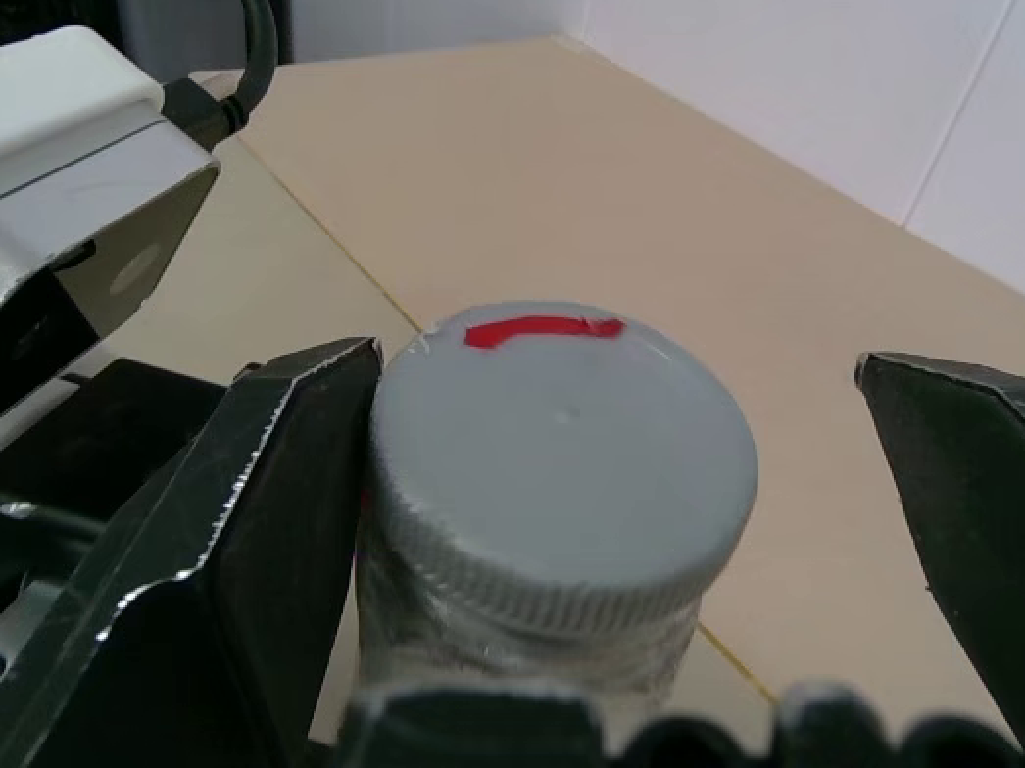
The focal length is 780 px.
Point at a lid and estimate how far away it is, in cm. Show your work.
Location: (559, 465)
Edges: (375, 468), (755, 468)
Size in pixels = 755 - 375 = 380 px
Physical size ~ 4.1 cm
Depth = focal length * physical size / size in pixels = 780 * 4.1 / 380 = 8.4 cm
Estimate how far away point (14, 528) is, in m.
0.111
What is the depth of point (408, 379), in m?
0.085
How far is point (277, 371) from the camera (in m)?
0.075
